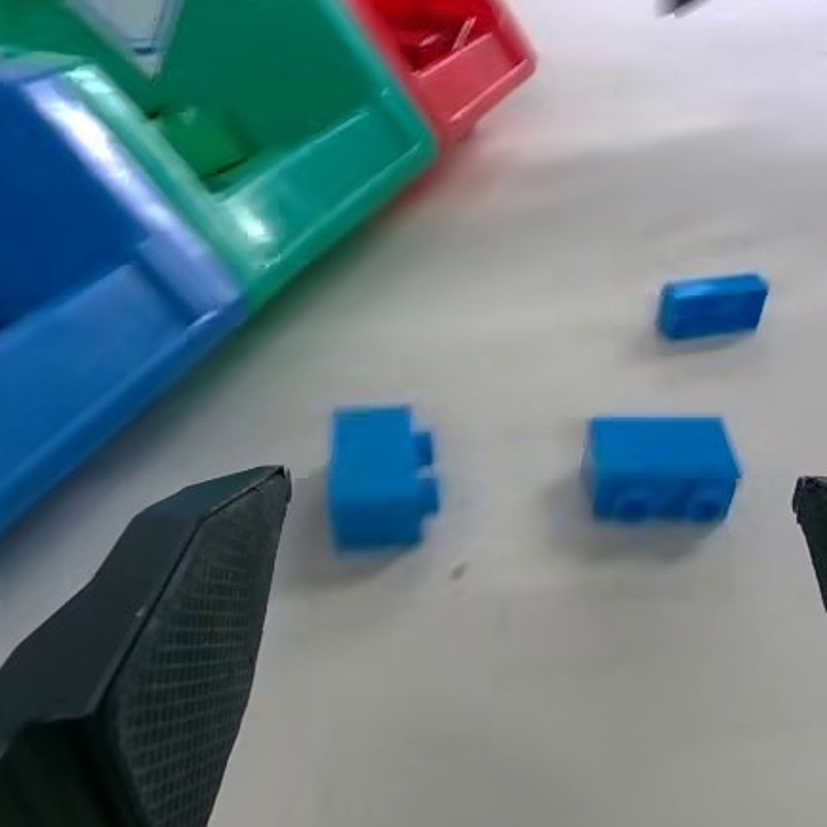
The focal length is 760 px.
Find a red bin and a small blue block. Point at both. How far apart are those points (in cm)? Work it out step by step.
Red bin: at (460, 52), depth ≈ 30.6 cm
Small blue block: at (658, 467), depth ≈ 16.3 cm
Gap in the image plane ≈ 17.4 cm
Depth gap = 30.6 - 16.3 = 14.3 cm
Straight-line distance = √(gap in the image plane² + depth gap²) = √(17.4² + 14.3²) = 22.5 cm
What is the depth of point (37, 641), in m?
0.06
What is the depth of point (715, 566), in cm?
16.2
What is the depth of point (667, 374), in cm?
21.4
